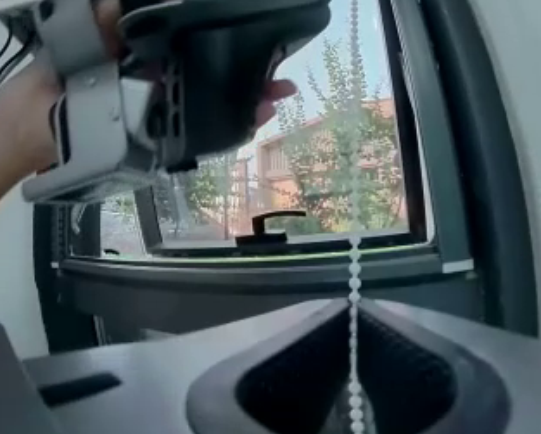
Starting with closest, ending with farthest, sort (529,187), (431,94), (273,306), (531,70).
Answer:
1. (531,70)
2. (529,187)
3. (431,94)
4. (273,306)

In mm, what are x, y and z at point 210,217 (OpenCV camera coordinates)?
(-144, 1, 650)

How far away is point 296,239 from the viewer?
556 mm

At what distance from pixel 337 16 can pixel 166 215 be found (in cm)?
63.5

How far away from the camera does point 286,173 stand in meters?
0.545

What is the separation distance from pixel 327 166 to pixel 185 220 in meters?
0.388

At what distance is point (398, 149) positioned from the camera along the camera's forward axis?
42.8cm

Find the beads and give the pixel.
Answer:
(355, 168)

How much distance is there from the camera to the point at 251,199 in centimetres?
59.2

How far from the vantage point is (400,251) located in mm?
262

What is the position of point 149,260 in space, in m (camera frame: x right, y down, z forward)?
(-0.189, 0.069, 0.420)

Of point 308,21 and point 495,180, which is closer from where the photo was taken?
point 308,21

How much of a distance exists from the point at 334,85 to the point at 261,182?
0.255 metres

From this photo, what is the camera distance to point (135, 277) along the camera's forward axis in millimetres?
396

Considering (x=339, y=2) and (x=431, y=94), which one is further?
(x=339, y=2)

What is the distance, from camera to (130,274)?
399 millimetres

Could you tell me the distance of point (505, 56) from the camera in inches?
5.53

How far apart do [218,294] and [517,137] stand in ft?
1.252
